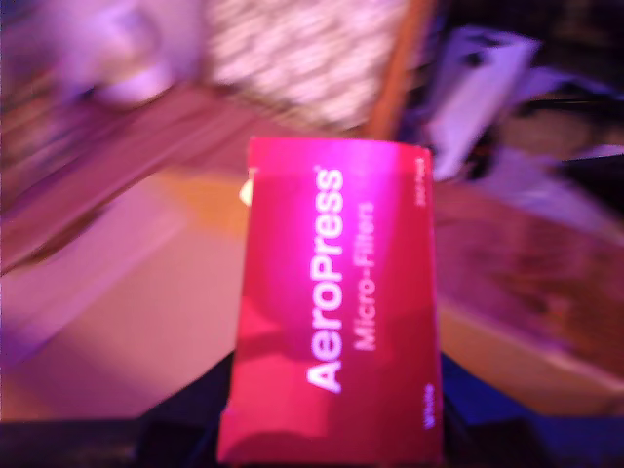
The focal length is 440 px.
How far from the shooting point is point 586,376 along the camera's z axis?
0.279m

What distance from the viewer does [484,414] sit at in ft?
0.252

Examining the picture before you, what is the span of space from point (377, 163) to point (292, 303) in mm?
31

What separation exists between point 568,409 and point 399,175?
297mm

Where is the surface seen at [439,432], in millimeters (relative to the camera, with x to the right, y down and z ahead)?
(21, 32, 73)

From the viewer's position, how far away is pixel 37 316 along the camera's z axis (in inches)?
13.69

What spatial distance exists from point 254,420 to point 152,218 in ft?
1.257

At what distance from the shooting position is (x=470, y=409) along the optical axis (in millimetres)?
79

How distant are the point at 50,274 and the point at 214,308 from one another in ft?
0.474

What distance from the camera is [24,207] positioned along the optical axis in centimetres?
46.6

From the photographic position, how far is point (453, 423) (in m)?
0.077

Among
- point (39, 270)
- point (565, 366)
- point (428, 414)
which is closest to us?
point (428, 414)

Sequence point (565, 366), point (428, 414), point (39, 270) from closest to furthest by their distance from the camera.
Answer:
point (428, 414)
point (565, 366)
point (39, 270)

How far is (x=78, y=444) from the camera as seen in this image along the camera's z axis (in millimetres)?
55

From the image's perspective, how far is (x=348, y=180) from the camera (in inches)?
3.27

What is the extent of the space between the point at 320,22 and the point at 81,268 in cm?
35.7

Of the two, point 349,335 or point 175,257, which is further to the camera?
point 175,257

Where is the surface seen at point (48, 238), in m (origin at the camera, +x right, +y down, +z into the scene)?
(-0.253, 0.001, 0.420)

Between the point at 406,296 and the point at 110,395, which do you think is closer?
the point at 406,296

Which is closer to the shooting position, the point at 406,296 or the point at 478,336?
the point at 406,296

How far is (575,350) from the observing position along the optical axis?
1.216 feet

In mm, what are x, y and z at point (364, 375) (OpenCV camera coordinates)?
(8, 23, 73)
